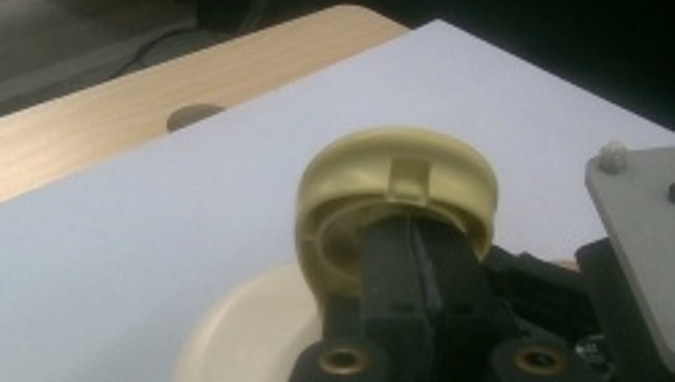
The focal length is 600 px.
Can you tell how far the yellow flip cap at x=400, y=181 is from the camera?
10.0 cm
Estimate depth: the spot at pixel x=280, y=222.
31.9 cm
checking depth order, the spot at pixel x=102, y=69 or the spot at pixel x=463, y=39 nearer the camera?
the spot at pixel x=463, y=39
What is the depth value of the spot at pixel x=569, y=203?
36.1 cm
